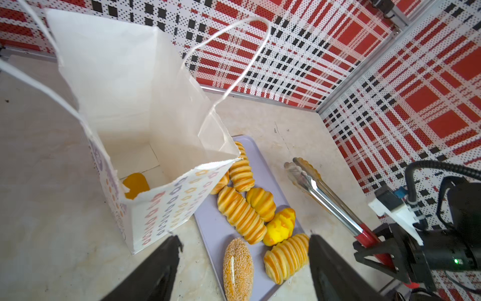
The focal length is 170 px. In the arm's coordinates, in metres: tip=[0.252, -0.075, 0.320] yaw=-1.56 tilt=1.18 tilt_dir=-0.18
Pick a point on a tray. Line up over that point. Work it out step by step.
Tray: pixel (218, 232)
Spot straight below the gripper: (172, 280)
Error right in the picture ≈ 0.079 m
Error up in the picture ≈ 0.086 m
Picture right, in the arm's axes = (cos(yaw), sin(yaw)) = (cos(-1.56), sin(-1.56)) = (0.011, -1.000)
Picture up, in the arm's axes = (-sin(yaw), cos(yaw)) = (1.000, 0.011)
Move = error right × picture right + error up × picture up = 0.079 × (0.011, -1.000) + 0.086 × (1.000, 0.011) = (0.087, -0.078) m
Goal = tip + move = (0.252, -0.075) + (0.087, -0.078) = (0.339, -0.153) m
Length of the move = √(0.087² + (-0.078)²) = 0.117 m
Lined up before the move (within 0.02 m)? 0.117 ≥ 0.02, so no
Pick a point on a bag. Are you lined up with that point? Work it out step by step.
Bag: pixel (147, 117)
Spot straight below the gripper: (172, 280)
Error right in the picture ≈ -0.124 m
Error up in the picture ≈ 0.252 m
Picture right, in the arm's axes = (cos(yaw), sin(yaw)) = (cos(-1.56), sin(-1.56)) = (0.011, -1.000)
Picture up, in the arm's axes = (-sin(yaw), cos(yaw)) = (1.000, 0.011)
Move = error right × picture right + error up × picture up = -0.124 × (0.011, -1.000) + 0.252 × (1.000, 0.011) = (0.251, 0.127) m
Goal = tip + move = (0.252, -0.075) + (0.251, 0.127) = (0.503, 0.052) m
Length of the move = √(0.251² + 0.127²) = 0.281 m
Lined up (within 0.02 m)? 0.281 ≥ 0.02, so no
